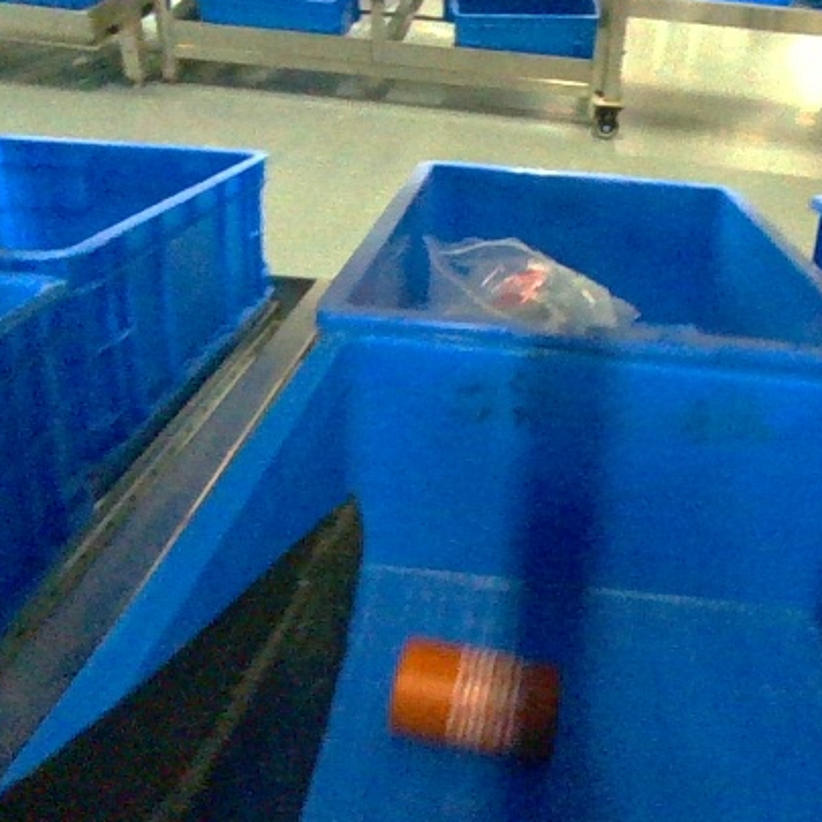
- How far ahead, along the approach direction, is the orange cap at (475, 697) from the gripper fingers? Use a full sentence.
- The forward distance from the fingertips along the tool axis to the orange cap at (475, 697) is 18.0 cm.
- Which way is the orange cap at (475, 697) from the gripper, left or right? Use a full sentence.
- Aligning the TCP with the orange cap at (475, 697) requires a shift to the left.
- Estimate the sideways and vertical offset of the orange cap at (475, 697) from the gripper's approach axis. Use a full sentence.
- To center the orange cap at (475, 697) on the tool axis, the gripper moves 2.7 cm to the left and 27.2 cm down.
